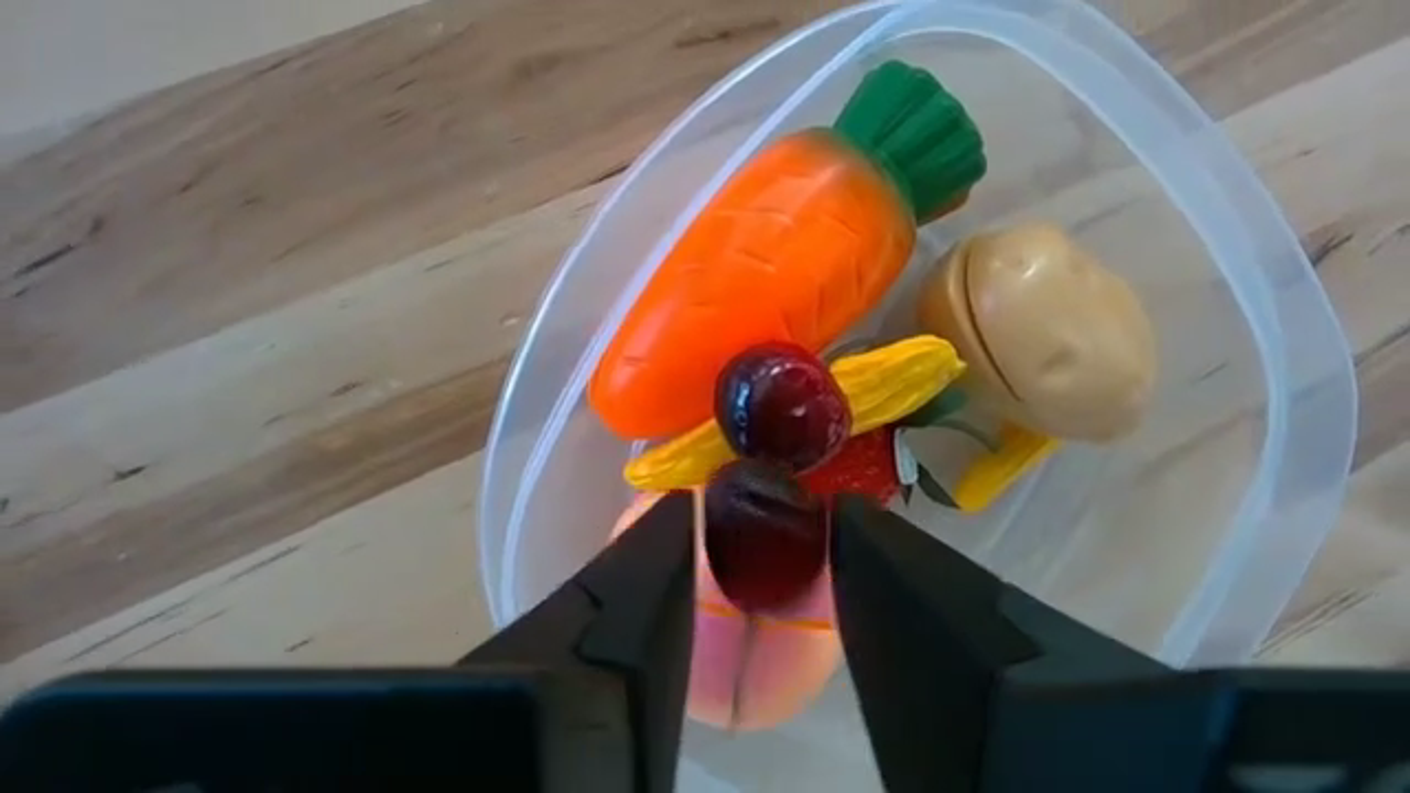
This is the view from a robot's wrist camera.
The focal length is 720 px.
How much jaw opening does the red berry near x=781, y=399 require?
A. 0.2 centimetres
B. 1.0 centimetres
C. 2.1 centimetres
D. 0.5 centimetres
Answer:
C. 2.1 centimetres
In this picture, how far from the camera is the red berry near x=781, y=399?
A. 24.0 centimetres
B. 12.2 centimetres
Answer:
B. 12.2 centimetres
